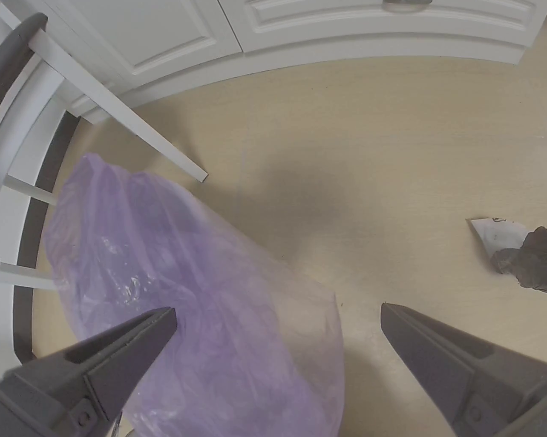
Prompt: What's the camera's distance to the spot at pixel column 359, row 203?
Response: I'd say 15.4 in.

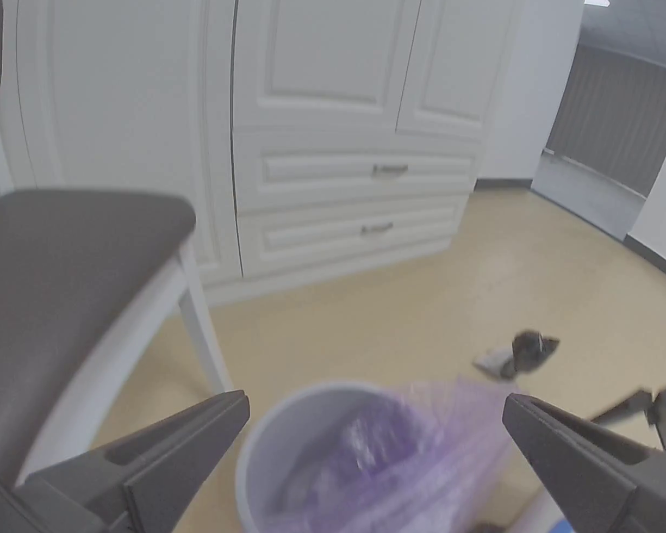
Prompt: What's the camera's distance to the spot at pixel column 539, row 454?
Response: I'd say 2.3 in.

